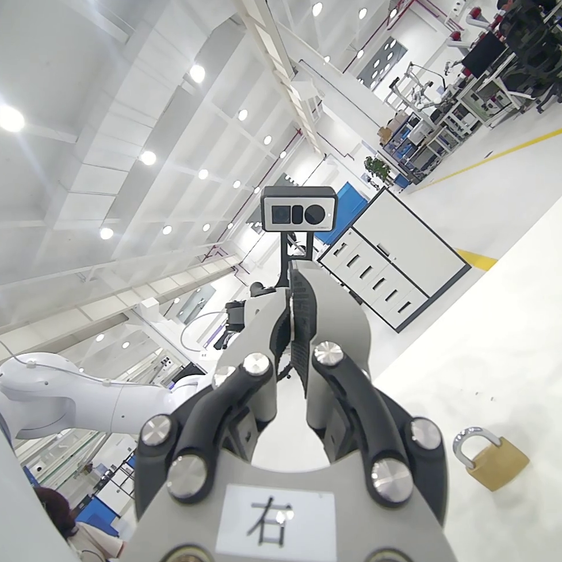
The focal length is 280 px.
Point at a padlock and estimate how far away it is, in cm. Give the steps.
Location: (501, 461)
Edges: (460, 433), (513, 478)
Apparent size = √((513 − 460)² + (478 − 433)²) = 70 px
Actual size ≈ 5.9 cm
Depth = focal length × actual size ÷ apparent size = 280 × 5.9 ÷ 70 = 23.6 cm
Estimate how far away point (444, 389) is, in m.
0.380
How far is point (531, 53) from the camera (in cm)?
293.2
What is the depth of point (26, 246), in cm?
317.8
